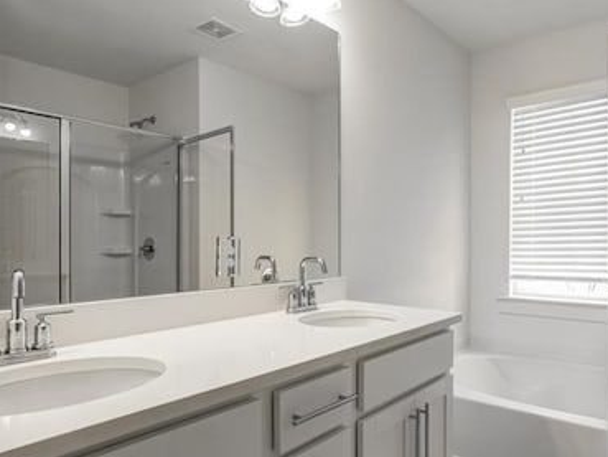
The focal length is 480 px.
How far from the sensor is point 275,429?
3.12 ft

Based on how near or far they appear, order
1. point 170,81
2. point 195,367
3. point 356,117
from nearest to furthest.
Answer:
point 195,367, point 170,81, point 356,117

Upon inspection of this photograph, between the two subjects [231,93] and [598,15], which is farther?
[598,15]

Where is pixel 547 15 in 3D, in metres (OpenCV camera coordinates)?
(1.34, -1.17, 2.62)

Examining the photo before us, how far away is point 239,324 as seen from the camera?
1499mm

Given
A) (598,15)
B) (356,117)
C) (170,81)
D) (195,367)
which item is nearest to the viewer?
(195,367)

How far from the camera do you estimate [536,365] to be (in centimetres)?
275

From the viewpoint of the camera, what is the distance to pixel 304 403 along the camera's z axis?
1.02 meters

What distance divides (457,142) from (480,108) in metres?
0.32

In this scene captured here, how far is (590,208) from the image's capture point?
8.68ft

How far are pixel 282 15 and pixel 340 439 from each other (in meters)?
1.48

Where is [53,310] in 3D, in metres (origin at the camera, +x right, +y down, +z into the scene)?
(-0.60, 0.20, 1.15)

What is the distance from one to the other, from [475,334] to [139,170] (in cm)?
247

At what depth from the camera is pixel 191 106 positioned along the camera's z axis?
1.51 meters

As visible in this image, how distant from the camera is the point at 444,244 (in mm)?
2827

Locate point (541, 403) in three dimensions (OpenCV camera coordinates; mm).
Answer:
(1362, 1003, 2671)

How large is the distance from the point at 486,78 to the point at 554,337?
1665mm

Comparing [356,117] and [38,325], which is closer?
[38,325]

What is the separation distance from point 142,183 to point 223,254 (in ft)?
1.19

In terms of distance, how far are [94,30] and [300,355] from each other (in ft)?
3.31

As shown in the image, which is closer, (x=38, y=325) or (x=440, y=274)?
(x=38, y=325)

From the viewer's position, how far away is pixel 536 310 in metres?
2.81

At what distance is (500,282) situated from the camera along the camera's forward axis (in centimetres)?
298
